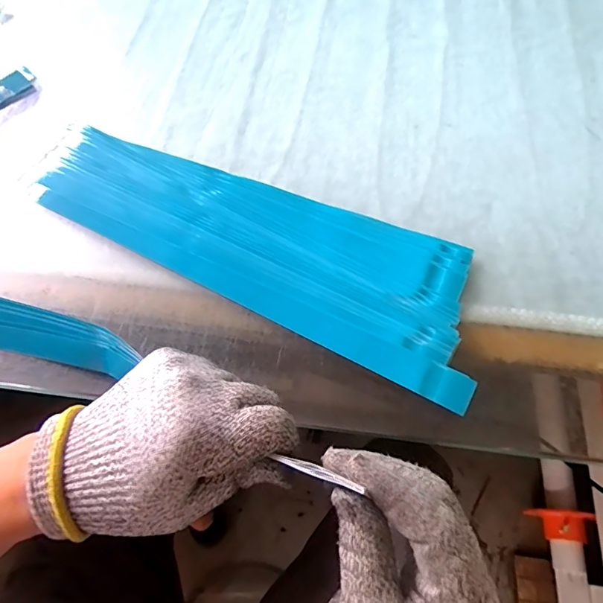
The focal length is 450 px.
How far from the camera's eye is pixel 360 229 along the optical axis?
0.378 metres

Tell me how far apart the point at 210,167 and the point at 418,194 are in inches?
7.38

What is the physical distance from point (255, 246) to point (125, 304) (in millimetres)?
110

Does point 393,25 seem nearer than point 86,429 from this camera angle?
No

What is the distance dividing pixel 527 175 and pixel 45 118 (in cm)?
48.9

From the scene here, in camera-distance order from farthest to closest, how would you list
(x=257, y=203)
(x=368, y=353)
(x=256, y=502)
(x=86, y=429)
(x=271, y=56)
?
(x=256, y=502) > (x=271, y=56) > (x=257, y=203) > (x=368, y=353) > (x=86, y=429)

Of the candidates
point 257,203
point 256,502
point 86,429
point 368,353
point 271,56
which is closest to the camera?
point 86,429

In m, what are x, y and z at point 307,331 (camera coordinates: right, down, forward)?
(0.005, 0.022, 0.333)

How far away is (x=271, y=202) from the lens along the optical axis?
1.273 ft

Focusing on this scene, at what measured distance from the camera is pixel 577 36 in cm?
50.4

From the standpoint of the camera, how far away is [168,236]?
14.49 inches

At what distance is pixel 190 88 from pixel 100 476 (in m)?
0.387

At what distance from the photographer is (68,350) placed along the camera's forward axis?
0.317 meters

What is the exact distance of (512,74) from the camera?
1.560 feet

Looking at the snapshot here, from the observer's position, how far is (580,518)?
884 millimetres

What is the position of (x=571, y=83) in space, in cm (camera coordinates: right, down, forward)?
(27.8, -22.5, 46.7)

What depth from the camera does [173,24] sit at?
49.7 cm

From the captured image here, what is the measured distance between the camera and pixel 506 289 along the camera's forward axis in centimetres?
35.8

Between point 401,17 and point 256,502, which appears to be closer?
point 401,17

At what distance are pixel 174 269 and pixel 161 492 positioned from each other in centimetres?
20.0

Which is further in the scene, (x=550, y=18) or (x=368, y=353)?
(x=550, y=18)

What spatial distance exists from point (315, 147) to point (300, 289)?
0.158 m

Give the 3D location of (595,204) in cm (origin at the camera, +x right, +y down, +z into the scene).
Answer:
(25.9, -8.5, 39.9)
